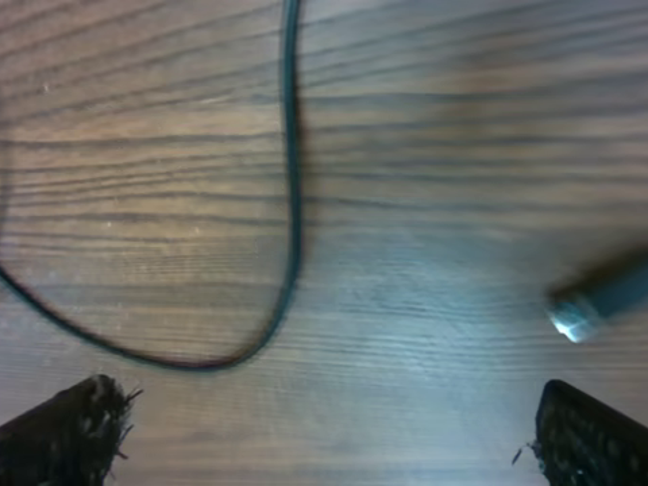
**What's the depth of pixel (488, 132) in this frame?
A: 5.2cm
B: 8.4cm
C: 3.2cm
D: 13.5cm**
D

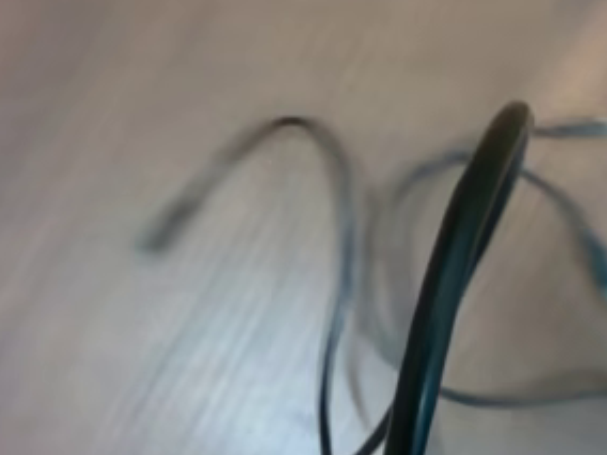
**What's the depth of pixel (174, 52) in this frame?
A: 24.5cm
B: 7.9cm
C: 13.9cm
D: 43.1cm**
D

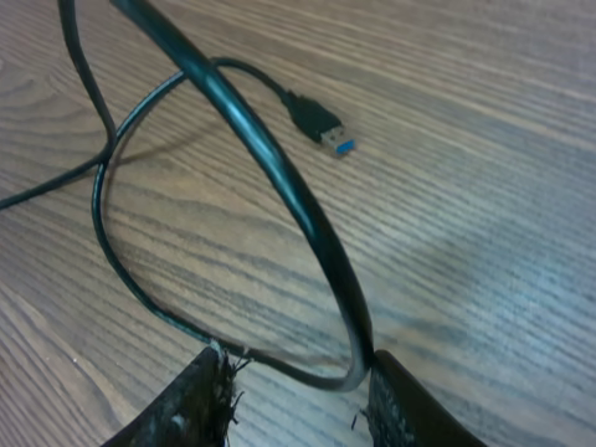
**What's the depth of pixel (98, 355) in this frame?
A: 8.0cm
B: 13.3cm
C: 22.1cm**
C

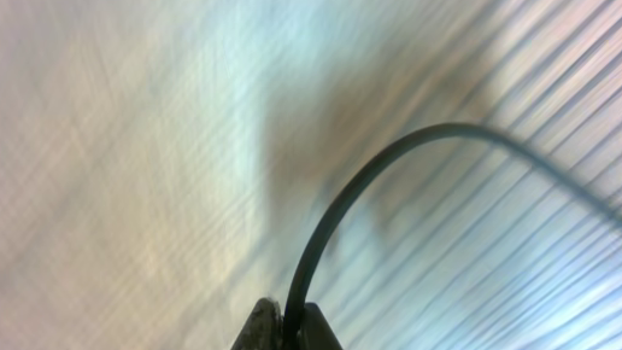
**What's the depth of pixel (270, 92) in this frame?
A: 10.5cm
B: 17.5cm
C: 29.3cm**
B

